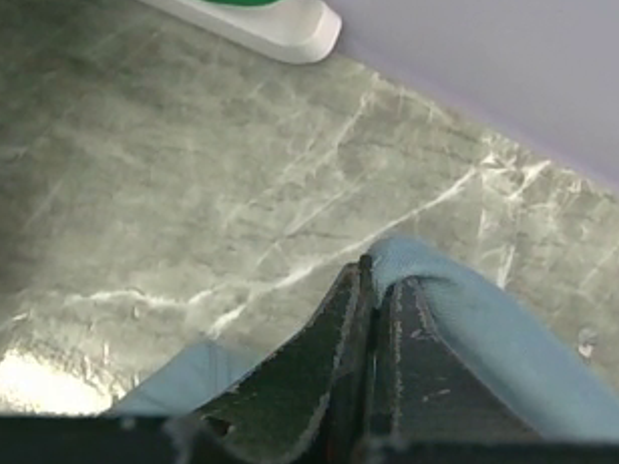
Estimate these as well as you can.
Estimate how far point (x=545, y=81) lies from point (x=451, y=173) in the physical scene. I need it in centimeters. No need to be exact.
I'd say 7 centimeters.
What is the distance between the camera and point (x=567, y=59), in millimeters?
Roughly 356 millimeters.
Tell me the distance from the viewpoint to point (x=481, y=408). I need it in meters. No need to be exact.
0.08 meters or so.
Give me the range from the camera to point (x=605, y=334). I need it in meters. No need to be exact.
About 0.41 meters.
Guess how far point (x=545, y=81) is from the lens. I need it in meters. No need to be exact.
I'd say 0.38 meters.
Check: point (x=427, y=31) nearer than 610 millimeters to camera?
yes
